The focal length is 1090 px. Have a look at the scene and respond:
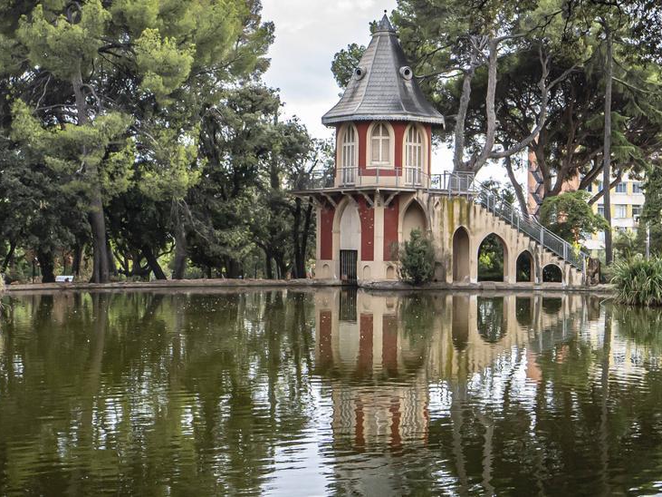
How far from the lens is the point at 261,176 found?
45.4 metres

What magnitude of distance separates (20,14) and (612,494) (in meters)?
35.4

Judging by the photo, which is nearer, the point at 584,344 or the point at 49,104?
the point at 584,344

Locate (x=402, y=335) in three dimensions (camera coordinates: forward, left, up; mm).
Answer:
(19730, -1303, -1573)

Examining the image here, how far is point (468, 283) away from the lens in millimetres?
40144

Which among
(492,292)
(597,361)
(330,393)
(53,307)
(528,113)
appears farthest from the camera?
(528,113)

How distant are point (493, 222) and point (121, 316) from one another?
65.4ft

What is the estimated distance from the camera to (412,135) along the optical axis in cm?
4088

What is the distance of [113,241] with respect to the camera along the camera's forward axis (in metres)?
46.5

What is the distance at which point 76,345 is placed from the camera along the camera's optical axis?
17341mm

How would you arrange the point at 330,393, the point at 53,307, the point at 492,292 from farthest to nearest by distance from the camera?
the point at 492,292, the point at 53,307, the point at 330,393

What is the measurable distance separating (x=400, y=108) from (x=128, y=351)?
990 inches

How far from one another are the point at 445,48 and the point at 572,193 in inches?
308

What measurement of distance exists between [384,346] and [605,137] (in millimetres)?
26536

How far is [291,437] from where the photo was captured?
32.2ft

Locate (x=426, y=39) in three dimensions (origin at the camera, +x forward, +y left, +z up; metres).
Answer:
(43.23, -3.80, 8.32)

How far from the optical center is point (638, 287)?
28.1 meters

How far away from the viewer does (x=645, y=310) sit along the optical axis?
88.1 feet

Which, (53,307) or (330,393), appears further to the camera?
(53,307)

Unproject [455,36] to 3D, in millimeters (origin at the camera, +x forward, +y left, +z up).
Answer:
(42311, -4886, 8263)

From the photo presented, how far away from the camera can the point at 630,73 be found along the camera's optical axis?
4390 cm

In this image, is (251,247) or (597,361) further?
(251,247)

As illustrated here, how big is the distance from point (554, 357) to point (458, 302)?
49.9 ft
